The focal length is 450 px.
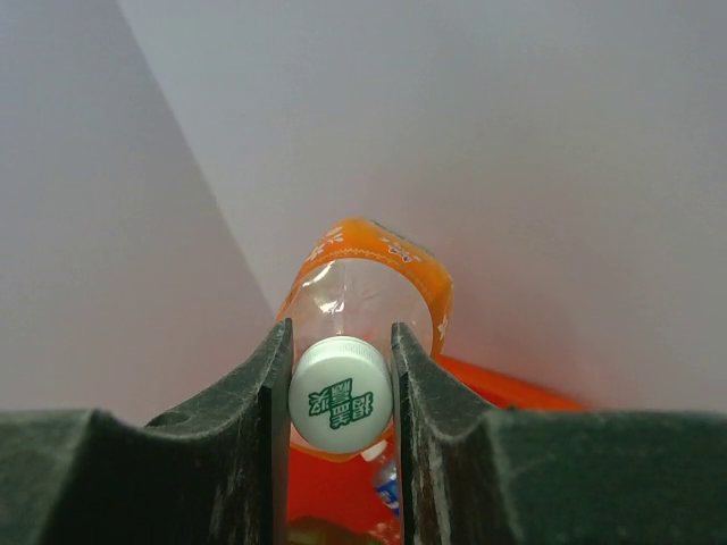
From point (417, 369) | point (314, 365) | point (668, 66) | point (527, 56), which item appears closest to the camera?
point (417, 369)

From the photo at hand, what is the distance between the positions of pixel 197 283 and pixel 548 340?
0.382 m

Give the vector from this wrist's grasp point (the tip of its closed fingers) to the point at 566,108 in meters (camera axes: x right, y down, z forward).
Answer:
(0.110, -0.107, 0.081)

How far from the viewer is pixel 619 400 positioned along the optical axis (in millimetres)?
313

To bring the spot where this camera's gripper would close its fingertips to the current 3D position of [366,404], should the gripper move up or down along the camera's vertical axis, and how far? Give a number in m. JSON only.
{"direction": "down", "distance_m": 0.018}

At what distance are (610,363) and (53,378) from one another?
18.93 inches

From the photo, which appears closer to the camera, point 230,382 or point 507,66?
point 230,382

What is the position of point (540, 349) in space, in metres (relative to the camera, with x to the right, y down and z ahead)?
(0.131, 0.056, 0.337)

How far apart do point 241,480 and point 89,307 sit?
1.433ft

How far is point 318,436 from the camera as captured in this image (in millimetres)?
127

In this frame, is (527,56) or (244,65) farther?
(244,65)

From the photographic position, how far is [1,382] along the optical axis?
0.389 metres

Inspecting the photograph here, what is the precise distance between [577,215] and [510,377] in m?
0.167

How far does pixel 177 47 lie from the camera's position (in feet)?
1.294

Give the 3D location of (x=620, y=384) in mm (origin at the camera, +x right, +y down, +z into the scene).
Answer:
(176, 75, 305)

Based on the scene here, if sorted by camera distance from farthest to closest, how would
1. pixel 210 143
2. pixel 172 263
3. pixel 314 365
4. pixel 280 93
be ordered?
pixel 172 263 > pixel 210 143 > pixel 280 93 > pixel 314 365

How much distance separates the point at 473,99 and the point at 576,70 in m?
0.058

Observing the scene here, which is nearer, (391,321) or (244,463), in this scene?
(244,463)

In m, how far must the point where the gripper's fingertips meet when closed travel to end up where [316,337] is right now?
0.018

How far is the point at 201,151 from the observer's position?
1.546 ft

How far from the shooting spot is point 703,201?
0.706ft

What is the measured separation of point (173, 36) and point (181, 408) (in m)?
0.411

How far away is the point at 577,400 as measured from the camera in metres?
0.341

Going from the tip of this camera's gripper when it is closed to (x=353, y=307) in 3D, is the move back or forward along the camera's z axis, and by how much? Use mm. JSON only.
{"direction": "forward", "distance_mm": 19}

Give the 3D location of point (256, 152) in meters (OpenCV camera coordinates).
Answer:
(-0.104, -0.116, 0.418)

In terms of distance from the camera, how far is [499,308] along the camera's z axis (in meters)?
0.340

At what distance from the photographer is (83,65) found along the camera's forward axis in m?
0.400
